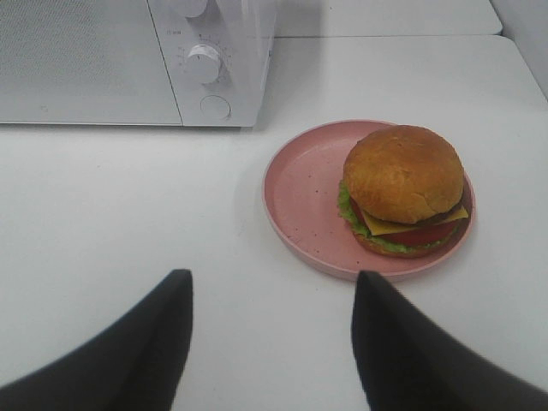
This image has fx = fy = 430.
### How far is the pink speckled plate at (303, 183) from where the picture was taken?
About 46.3 centimeters.

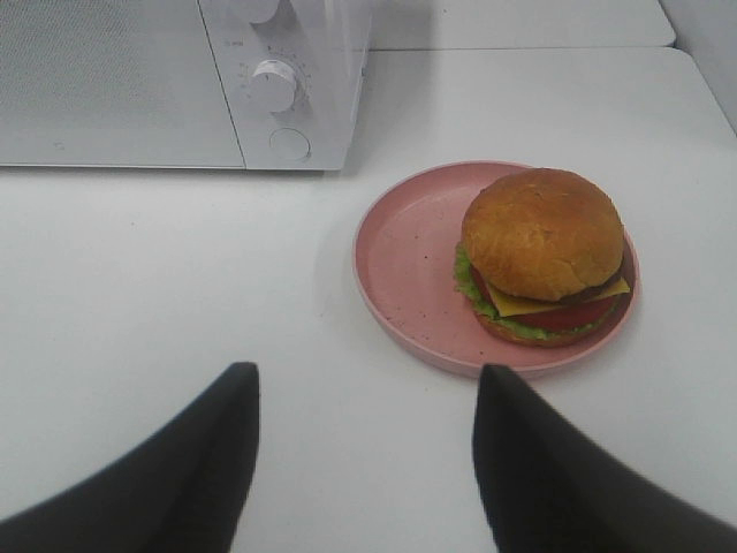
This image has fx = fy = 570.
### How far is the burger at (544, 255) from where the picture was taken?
About 33.8 centimeters.

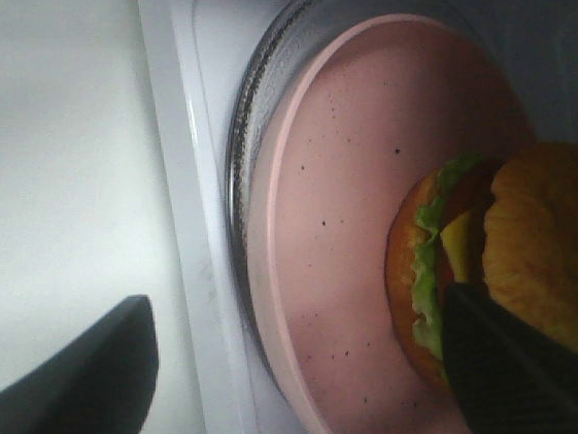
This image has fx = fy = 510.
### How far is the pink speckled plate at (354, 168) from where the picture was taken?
About 23.3 centimeters.

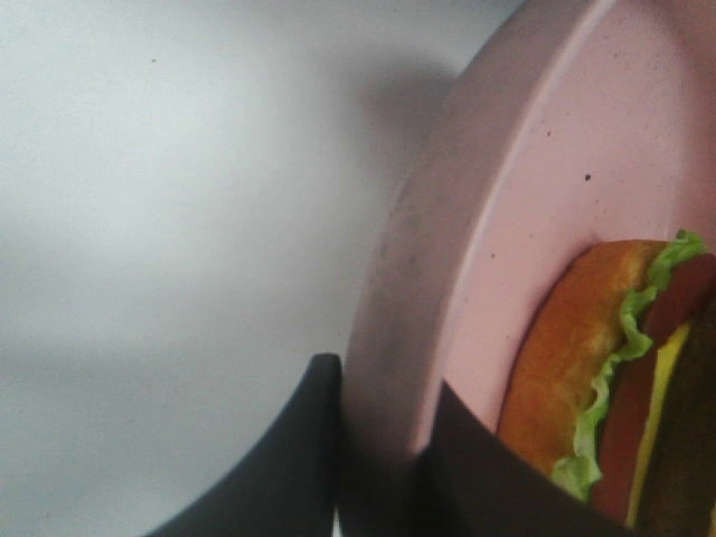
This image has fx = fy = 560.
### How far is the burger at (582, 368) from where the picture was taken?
About 14.0 centimeters.

